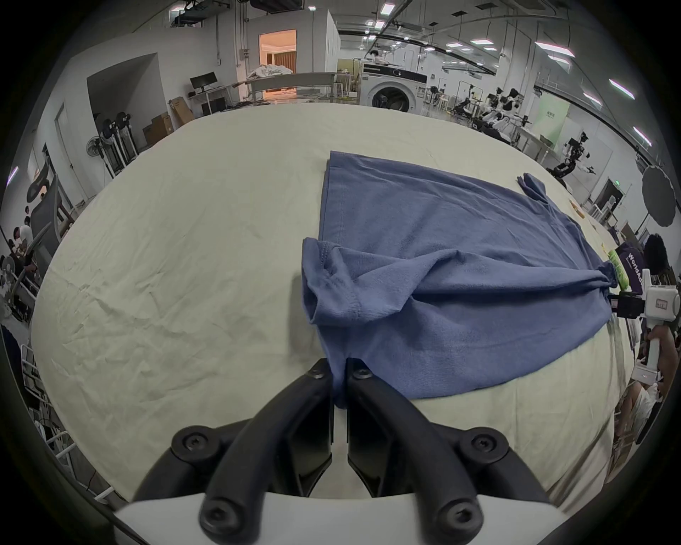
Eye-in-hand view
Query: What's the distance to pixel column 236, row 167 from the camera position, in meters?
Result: ~0.276 m
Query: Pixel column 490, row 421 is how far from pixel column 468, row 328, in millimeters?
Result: ~95 mm
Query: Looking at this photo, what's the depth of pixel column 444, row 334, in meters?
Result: ~0.153 m
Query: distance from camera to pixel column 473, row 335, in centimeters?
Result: ~15.8 cm
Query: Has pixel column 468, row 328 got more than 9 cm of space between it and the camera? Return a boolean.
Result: True
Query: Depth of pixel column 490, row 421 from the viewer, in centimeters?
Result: ~11.2 cm
